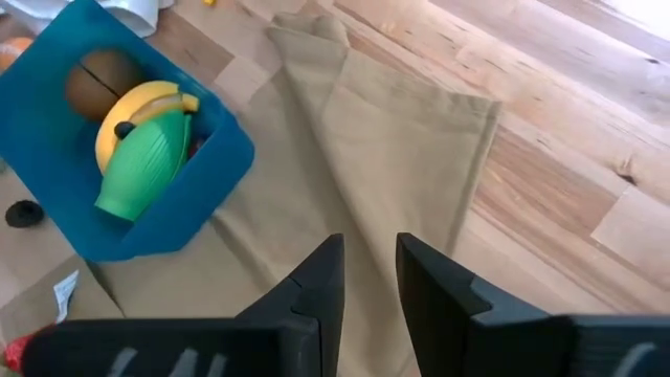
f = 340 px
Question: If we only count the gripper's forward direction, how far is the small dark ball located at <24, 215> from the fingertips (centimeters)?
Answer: about 16.3 cm

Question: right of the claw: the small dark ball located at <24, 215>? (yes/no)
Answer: no

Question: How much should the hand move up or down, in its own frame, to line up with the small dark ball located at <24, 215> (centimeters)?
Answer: 6.5 cm down

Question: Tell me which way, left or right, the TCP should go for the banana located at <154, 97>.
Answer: left

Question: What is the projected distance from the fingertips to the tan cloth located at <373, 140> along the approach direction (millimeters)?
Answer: about 154 mm

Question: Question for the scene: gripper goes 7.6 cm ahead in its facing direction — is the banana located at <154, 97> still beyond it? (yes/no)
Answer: yes

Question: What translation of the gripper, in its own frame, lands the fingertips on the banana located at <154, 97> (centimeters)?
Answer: 16.0 cm left; 3.0 cm up; 18.0 cm forward

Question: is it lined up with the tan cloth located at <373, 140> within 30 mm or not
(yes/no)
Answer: yes

